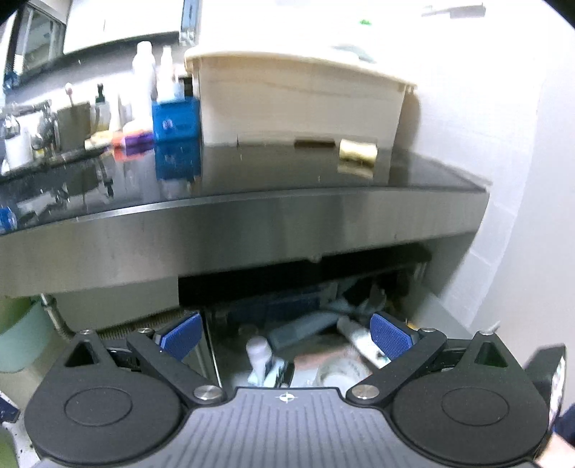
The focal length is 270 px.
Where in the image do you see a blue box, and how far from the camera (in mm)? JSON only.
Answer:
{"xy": [176, 119], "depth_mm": 419}

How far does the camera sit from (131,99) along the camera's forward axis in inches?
19.07

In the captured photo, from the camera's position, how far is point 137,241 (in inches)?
7.78

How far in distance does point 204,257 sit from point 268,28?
20.13 inches

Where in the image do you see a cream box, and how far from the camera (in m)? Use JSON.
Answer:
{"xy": [298, 104], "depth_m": 0.391}

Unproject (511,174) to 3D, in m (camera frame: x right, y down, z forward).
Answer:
(0.352, -0.120, 0.300)

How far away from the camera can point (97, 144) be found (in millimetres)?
450

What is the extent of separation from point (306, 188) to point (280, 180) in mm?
29

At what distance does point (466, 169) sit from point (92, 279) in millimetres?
562

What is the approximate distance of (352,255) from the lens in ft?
1.52

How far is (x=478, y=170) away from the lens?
361 millimetres

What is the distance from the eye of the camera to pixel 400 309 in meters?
0.56

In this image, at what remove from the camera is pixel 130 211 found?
184mm

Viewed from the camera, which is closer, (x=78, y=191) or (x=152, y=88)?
(x=78, y=191)

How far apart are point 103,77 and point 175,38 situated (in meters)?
0.21

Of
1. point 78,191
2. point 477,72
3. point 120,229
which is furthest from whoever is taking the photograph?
point 477,72

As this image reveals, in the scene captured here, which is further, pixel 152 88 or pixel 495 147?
pixel 152 88

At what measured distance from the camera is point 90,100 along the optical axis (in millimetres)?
445

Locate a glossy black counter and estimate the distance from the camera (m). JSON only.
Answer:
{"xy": [288, 173], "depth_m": 0.271}

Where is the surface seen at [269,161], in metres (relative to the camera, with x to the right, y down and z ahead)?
(-0.023, -0.108, 0.312)
